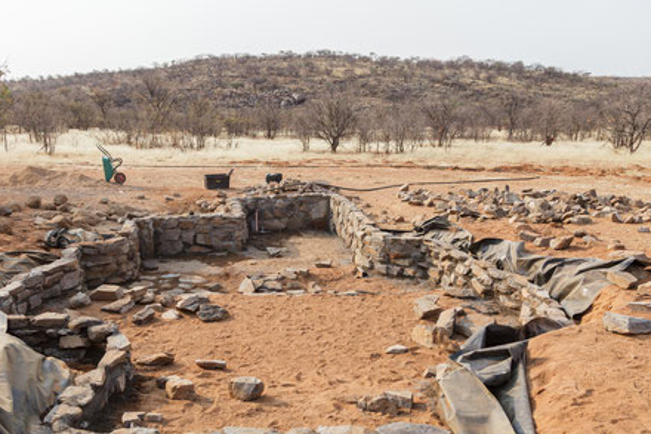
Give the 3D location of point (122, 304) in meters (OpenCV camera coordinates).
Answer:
(-2.58, 1.10, 6.33)

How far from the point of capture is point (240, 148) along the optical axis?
25741mm

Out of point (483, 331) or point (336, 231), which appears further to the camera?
point (336, 231)

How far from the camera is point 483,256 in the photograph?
7.80 metres

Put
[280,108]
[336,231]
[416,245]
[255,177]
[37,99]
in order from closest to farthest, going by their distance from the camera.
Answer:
[416,245], [336,231], [255,177], [37,99], [280,108]

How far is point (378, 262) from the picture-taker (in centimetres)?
895

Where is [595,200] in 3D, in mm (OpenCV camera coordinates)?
(5696, -325, 11585)

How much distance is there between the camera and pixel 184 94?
151 ft

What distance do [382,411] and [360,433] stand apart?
69 cm

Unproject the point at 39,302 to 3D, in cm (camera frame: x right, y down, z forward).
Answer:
(-364, 109, 627)

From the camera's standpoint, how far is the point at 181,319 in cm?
616

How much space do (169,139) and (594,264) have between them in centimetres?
2407

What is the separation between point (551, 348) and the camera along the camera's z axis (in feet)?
15.0

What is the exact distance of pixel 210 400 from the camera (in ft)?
13.9

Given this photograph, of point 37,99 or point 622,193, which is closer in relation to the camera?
point 622,193

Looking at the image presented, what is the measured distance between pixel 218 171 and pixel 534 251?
13.0 meters

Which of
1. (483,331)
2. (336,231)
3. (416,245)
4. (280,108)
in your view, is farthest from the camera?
(280,108)

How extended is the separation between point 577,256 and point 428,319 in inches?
104

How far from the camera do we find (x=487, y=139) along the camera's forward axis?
3190 cm

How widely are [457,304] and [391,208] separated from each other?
227 inches

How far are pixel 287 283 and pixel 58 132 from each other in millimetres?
25631

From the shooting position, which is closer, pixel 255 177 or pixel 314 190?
pixel 314 190

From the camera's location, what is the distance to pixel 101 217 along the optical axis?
32.9 feet
